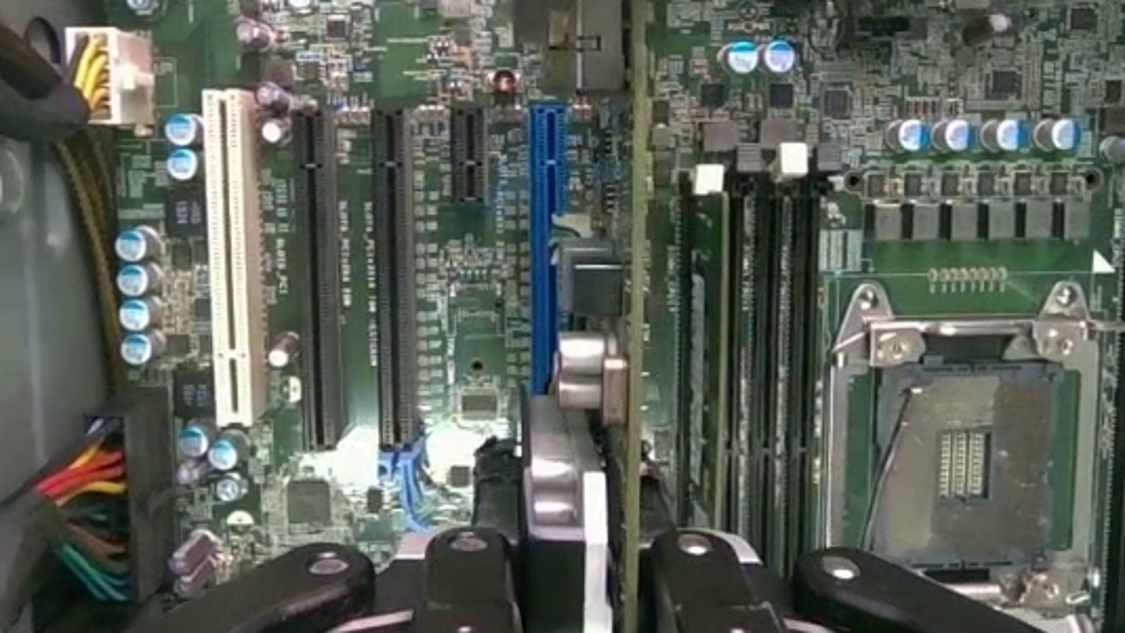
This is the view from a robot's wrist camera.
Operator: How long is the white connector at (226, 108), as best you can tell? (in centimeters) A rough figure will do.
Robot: 8 centimetres
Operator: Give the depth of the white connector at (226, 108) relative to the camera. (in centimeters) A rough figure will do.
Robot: 21 centimetres
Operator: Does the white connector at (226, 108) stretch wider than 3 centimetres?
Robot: No
